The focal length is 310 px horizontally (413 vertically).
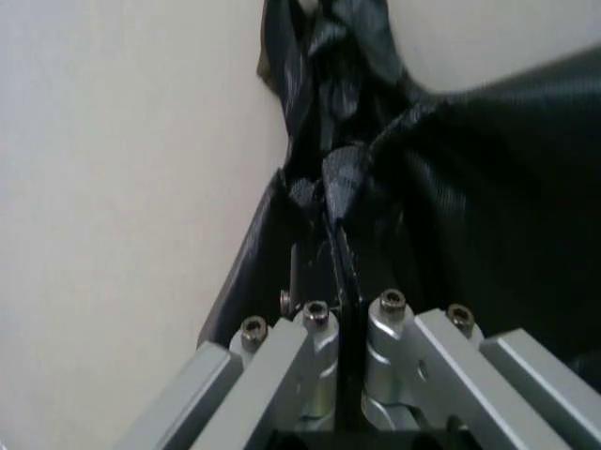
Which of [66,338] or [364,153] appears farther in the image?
[66,338]

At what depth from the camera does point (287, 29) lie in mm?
128

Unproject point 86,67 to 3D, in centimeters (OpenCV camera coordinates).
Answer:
(-13.2, -7.3, 18.7)

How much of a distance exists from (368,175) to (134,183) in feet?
0.518

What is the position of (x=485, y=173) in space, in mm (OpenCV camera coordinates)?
(76, -16, 123)

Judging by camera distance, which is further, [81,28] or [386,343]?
[81,28]

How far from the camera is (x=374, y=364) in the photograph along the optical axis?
91 millimetres

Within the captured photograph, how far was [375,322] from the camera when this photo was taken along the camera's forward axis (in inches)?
3.45

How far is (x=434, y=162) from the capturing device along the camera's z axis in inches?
4.90

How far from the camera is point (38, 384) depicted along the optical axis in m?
0.311

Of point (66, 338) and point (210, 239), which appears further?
point (66, 338)

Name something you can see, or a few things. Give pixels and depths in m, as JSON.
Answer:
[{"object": "garbage bag", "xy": [342, 178], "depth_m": 0.125}]

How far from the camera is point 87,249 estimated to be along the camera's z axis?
9.15 inches

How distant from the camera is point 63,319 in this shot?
0.267 meters

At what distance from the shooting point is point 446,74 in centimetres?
14.4

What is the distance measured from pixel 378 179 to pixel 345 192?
0.016 m

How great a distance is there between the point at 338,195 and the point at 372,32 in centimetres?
5.1

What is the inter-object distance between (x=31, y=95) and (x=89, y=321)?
0.139 meters
